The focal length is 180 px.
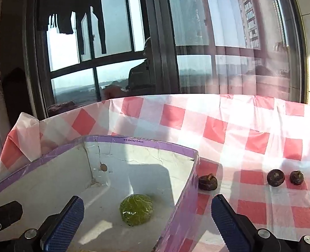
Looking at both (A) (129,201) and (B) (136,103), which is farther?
(B) (136,103)

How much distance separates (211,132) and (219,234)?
248 mm

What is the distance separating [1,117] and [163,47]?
1098 millimetres

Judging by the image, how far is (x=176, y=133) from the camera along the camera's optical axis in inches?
17.53

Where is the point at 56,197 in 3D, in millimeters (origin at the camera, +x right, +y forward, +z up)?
(-194, 285, -135)

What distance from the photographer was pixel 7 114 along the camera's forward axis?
2.923 feet

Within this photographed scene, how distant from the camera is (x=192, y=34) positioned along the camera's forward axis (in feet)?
1.744

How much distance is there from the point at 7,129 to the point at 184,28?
1.186 meters

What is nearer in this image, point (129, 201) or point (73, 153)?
point (129, 201)

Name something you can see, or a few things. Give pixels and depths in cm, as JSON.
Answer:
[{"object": "red-checked tablecloth", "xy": [276, 218], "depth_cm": 21.7}]

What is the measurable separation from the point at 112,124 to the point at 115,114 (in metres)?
0.031

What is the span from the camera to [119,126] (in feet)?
1.547

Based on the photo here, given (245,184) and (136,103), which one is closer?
(245,184)

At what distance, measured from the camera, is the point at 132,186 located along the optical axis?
1.074 feet

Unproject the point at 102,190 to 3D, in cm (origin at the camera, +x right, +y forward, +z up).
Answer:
(-11.4, 34.8, -13.6)

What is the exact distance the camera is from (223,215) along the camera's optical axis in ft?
0.282

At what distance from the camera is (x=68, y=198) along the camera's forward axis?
1.014 feet

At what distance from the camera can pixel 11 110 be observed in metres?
0.913
